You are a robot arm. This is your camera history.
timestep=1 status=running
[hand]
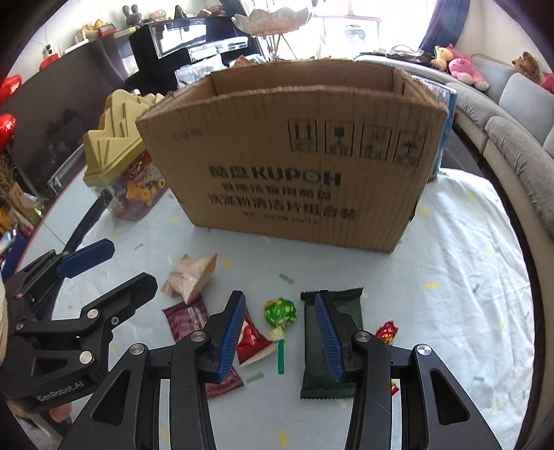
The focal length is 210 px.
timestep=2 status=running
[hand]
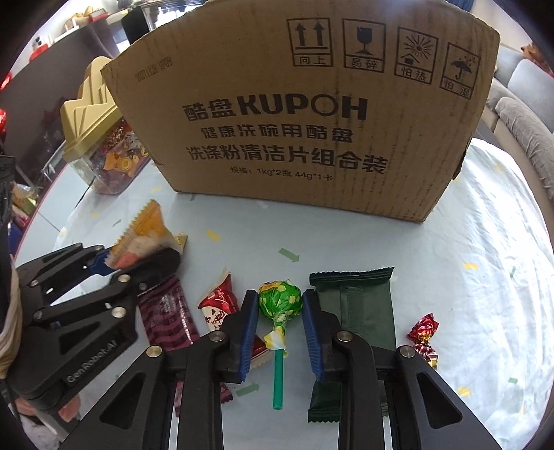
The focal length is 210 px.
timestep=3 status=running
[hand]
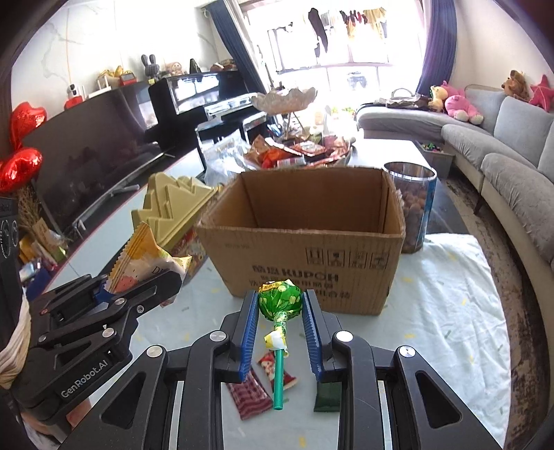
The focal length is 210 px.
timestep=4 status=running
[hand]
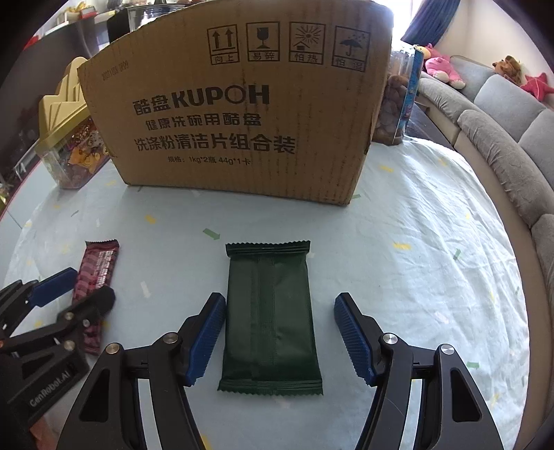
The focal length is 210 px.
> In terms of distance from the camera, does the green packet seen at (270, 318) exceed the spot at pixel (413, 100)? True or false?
false
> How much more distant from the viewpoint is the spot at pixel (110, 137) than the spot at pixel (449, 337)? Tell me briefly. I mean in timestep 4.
0.028 metres.
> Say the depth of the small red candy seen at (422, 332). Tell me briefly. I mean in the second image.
Close to 0.093 metres.
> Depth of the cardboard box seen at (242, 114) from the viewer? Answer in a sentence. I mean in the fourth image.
Its depth is about 0.110 metres.
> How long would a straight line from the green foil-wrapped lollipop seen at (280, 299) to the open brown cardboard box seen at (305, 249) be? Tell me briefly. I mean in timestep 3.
Close to 0.100 metres.
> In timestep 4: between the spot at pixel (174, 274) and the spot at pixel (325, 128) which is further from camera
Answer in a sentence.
My answer is the spot at pixel (174, 274).
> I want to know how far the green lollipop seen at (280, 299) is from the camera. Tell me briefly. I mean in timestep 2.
Looks like 0.110 metres.
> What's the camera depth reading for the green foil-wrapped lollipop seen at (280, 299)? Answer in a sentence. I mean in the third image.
It's about 0.111 metres away.
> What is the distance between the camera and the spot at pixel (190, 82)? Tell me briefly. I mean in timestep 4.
Looks like 0.092 metres.
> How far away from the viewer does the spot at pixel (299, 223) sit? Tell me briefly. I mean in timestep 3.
Roughly 0.371 metres.
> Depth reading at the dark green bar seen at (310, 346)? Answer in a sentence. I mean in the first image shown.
The dark green bar seen at (310, 346) sits about 0.145 metres away.
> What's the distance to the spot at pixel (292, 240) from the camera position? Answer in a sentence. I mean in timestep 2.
It's roughly 0.151 metres from the lens.
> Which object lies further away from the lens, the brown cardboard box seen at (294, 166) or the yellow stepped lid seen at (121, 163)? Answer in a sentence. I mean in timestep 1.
It's the yellow stepped lid.
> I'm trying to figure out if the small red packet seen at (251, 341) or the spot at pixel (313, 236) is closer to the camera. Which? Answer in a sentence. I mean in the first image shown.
The closer one is the small red packet seen at (251, 341).
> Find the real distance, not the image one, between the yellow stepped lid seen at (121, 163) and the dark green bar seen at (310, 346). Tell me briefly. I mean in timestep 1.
0.302 metres or so.
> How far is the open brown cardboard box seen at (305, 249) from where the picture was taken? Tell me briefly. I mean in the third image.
Roughly 0.206 metres from the viewpoint.
